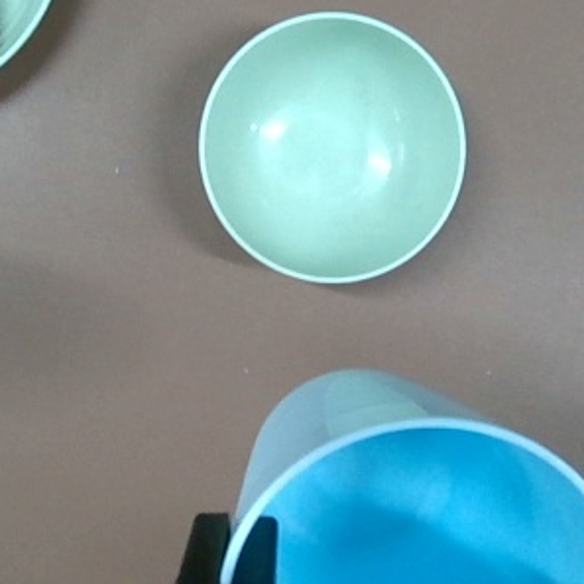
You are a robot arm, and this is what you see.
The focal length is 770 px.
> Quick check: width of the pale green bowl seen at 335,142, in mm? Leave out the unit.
134
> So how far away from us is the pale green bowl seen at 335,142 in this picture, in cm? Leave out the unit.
42.9
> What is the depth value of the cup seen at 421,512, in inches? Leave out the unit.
8.1
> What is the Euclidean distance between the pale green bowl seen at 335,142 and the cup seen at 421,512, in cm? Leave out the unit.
26.7
